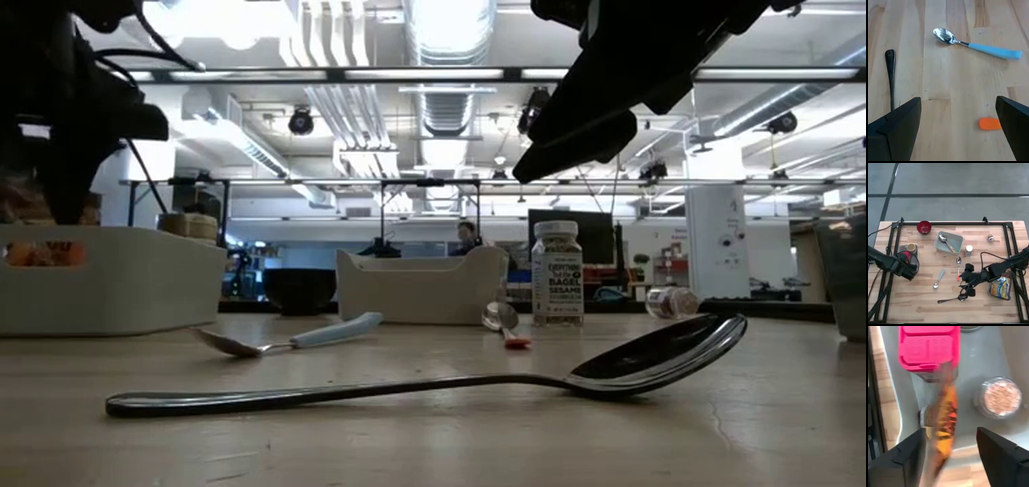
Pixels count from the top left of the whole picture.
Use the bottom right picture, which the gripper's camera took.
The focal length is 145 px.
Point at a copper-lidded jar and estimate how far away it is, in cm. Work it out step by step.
Pixel: (1000, 397)
Opposite edges: (979, 388), (1018, 409)
Span in pixels = √((1018 - 979)² + (409 - 388)²) = 44 px
Actual span ≈ 3.7 cm
Distance = focal length · actual span / span in pixels = 145 · 3.7 / 44 = 12.2 cm
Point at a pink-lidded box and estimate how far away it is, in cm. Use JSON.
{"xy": [928, 346], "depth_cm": 10.7}
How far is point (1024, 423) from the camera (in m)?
0.18
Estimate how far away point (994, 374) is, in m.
0.18
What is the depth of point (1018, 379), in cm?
17.6
